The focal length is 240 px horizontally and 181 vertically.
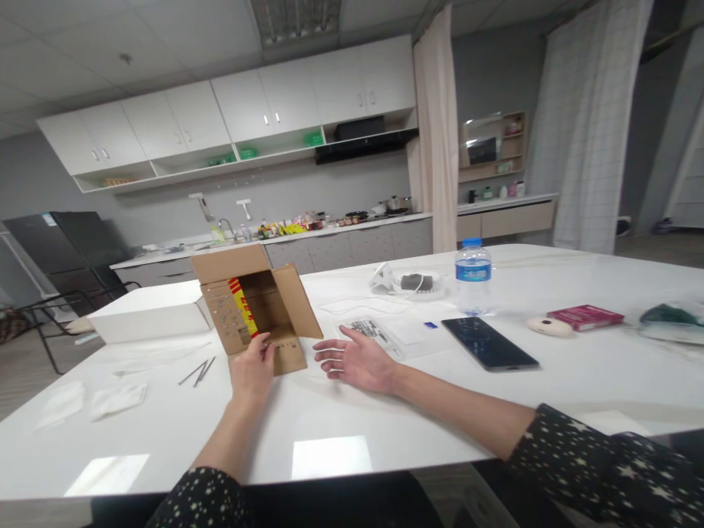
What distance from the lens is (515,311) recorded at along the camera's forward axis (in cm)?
61.7

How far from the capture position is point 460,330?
2.144 feet

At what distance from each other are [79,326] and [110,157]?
199.9cm

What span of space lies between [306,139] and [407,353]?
2.51 meters

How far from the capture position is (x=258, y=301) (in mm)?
615

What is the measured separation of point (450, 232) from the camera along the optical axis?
229.7cm

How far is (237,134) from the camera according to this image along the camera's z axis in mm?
2013

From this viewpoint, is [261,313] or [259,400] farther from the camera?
[261,313]

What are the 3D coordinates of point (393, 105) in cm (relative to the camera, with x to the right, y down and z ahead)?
(31.4, -168.6, 206.7)

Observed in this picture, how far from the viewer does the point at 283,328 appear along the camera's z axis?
0.59 meters

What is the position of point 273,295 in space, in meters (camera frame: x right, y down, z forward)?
(-0.215, 0.116, 0.634)

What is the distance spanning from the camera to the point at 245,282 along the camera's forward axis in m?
0.61

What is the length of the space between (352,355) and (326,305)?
32.1 cm

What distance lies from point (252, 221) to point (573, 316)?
2.70 metres

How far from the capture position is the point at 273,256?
2.31 metres

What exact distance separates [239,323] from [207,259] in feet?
0.63

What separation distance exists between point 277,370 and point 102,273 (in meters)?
3.32

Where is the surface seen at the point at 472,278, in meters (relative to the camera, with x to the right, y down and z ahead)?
(0.244, 0.040, 0.562)

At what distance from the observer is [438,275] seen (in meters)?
0.74
